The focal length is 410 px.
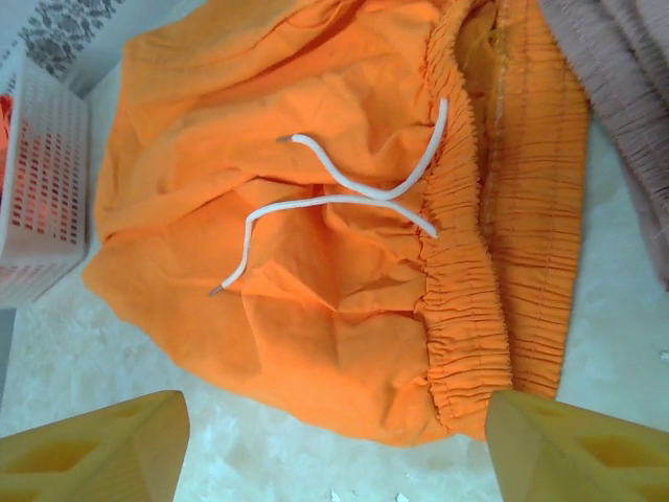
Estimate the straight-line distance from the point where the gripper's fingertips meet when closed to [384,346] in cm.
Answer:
13.0

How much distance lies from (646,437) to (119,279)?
0.454 m

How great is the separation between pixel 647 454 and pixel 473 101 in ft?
0.686

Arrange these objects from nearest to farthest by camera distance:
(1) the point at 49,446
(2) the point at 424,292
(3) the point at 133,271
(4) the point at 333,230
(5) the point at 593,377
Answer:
(1) the point at 49,446 < (5) the point at 593,377 < (2) the point at 424,292 < (4) the point at 333,230 < (3) the point at 133,271

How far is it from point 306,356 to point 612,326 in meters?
0.151

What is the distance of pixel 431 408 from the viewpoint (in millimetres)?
207

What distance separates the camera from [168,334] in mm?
364

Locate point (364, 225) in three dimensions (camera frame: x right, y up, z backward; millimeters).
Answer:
(18, 18, -254)

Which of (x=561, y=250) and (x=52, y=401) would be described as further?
(x=52, y=401)

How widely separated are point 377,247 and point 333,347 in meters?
0.066

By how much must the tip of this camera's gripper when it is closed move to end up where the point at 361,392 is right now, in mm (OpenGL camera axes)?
(13, -36, -122)

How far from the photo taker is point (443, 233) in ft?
0.719

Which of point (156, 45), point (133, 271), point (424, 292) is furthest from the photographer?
point (156, 45)

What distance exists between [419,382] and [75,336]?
484 mm

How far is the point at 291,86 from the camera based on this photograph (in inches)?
11.84

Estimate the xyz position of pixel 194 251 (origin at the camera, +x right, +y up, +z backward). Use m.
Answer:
(-0.128, 0.004, -0.377)

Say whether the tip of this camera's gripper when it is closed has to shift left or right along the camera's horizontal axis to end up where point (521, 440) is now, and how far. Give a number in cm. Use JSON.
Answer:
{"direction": "right", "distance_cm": 3.5}

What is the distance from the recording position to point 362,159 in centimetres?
26.0

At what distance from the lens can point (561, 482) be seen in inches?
2.57

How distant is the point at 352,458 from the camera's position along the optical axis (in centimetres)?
25.2

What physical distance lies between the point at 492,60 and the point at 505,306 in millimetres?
140

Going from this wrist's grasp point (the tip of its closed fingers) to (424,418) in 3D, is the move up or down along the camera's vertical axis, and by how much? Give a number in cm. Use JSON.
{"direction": "down", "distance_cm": 4.7}

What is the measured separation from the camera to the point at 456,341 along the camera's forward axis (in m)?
0.205

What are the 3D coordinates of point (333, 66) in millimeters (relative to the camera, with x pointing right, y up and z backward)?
(-1, 138, -300)

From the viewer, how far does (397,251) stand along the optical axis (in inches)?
9.49

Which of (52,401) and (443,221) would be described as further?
(52,401)
